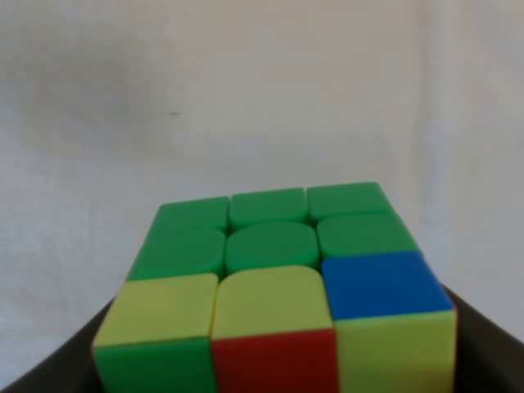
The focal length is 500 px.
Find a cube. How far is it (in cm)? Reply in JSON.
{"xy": [266, 245], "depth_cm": 9.9}
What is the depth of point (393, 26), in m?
0.26
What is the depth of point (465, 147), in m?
0.27
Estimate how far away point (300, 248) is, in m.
0.10
